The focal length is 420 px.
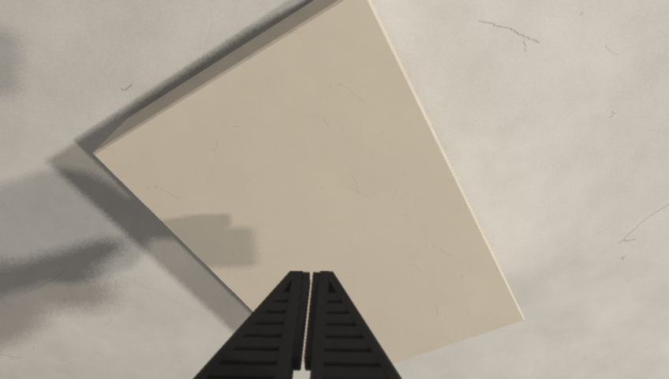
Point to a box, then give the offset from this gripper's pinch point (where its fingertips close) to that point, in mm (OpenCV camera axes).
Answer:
(319, 180), offset (1, -28, 40)

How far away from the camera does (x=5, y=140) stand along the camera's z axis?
0.185 meters

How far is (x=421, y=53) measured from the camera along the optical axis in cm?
16.4

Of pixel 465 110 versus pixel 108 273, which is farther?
pixel 108 273

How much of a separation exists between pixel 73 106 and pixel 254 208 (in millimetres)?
90

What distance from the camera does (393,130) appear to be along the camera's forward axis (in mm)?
146

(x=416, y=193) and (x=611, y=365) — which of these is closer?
(x=416, y=193)

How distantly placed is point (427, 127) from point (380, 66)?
0.091 feet

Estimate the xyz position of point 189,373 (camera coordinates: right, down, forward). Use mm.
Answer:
(-98, 124, 281)

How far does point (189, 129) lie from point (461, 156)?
0.118 meters

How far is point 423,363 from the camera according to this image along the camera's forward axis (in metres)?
0.276

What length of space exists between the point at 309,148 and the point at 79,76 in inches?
4.00

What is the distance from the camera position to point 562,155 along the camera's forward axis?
0.622 feet

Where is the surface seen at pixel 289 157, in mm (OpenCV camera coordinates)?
(-17, -12, 152)

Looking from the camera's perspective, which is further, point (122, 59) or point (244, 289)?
point (244, 289)

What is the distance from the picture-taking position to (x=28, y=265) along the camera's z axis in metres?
0.227

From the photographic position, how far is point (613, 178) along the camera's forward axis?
7.72 inches

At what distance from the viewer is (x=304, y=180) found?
158 millimetres
